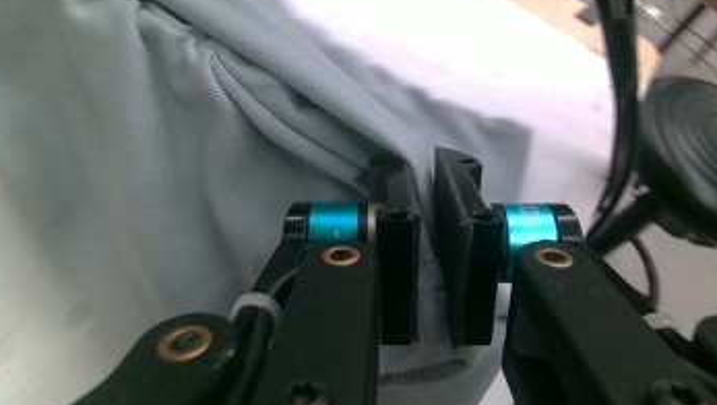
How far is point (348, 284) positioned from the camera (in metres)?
0.069

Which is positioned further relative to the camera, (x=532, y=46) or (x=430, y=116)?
(x=532, y=46)

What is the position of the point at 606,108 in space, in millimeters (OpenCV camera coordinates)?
(185, -70, 321)

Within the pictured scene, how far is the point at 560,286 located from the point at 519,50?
0.320m

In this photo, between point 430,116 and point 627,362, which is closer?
point 627,362

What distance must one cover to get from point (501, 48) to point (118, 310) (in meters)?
0.303

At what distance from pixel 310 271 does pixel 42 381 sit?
0.153 metres

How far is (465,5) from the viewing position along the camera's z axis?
0.363m

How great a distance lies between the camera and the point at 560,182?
0.887 ft

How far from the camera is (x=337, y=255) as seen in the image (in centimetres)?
7.8

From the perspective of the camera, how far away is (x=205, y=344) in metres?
0.060

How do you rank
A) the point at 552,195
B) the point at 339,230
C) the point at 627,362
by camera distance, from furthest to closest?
1. the point at 552,195
2. the point at 339,230
3. the point at 627,362

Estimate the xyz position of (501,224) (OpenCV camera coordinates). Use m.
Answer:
(0.028, 0.004, 0.087)

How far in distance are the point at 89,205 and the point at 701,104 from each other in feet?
2.557

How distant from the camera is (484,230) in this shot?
0.286 ft

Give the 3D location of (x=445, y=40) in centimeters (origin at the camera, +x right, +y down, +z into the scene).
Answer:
(6.5, -12.2, 32.9)

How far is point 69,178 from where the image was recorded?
0.191 metres

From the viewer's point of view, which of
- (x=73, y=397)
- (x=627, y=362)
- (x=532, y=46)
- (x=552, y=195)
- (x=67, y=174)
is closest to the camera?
(x=627, y=362)

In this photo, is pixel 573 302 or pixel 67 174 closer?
pixel 573 302

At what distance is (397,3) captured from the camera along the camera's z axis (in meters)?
0.345

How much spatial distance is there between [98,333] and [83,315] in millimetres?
10

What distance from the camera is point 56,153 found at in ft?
0.617

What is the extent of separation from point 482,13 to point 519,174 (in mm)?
167
